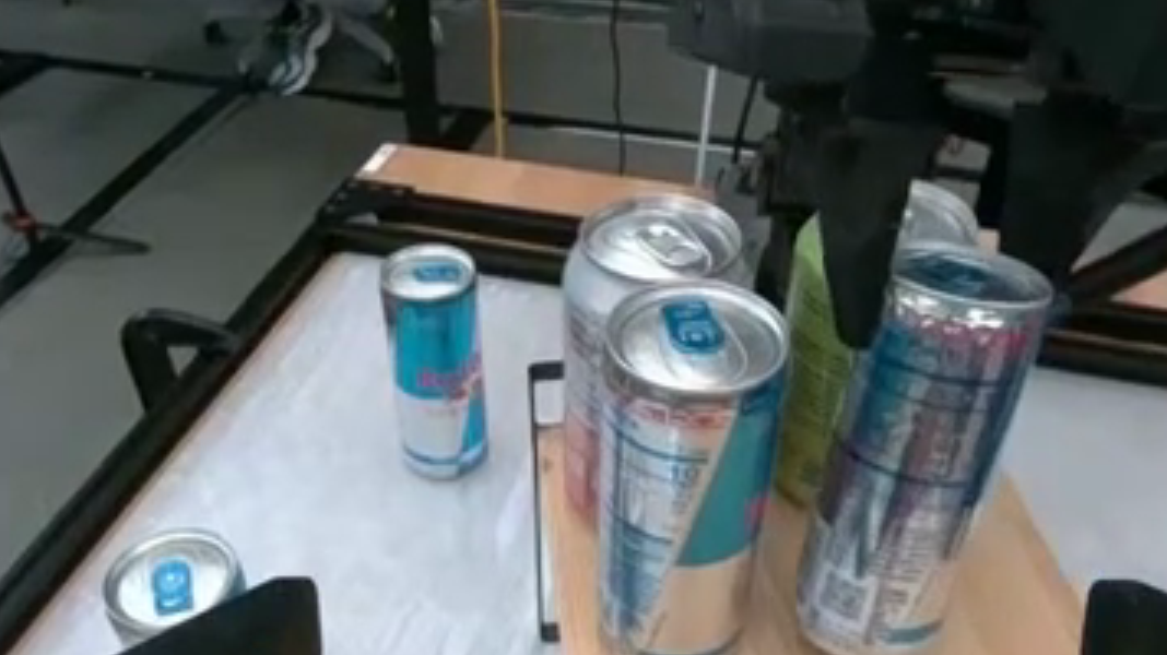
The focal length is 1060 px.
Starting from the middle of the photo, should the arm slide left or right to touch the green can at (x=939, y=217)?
right
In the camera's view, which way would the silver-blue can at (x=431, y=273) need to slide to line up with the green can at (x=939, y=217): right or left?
right
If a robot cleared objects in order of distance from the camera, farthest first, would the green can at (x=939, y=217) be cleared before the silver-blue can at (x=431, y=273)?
no
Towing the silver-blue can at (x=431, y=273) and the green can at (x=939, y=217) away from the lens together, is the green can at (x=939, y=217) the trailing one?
yes
